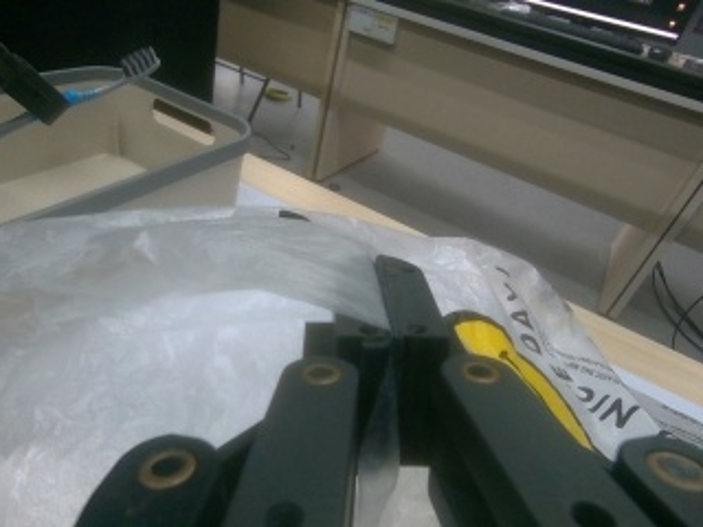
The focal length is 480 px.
Question: So how far away from us is the spot at pixel (389, 42) in this picture in metres? Format: JSON
Answer: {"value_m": 1.61}

Question: So how far away from us is the spot at pixel (528, 66) in this picture in metres? Format: JSON
Answer: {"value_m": 1.43}

Question: From this vantage point, how far off is the spot at pixel (603, 236) in metres? Format: JSON
Answer: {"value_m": 2.15}

Question: The spot at pixel (299, 95) — depth in metres? Format: JSON
Answer: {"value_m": 2.65}

Question: How far back from the lens is the spot at pixel (104, 154) in metres? Format: JSON
Answer: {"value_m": 0.48}

Question: how far away is the spot at pixel (675, 319) from the camera in this shot
(in metres) Format: JSON
Answer: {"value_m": 1.70}

Question: Camera-to-spot at pixel (370, 42) range in metres? Format: JSON
Answer: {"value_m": 1.64}

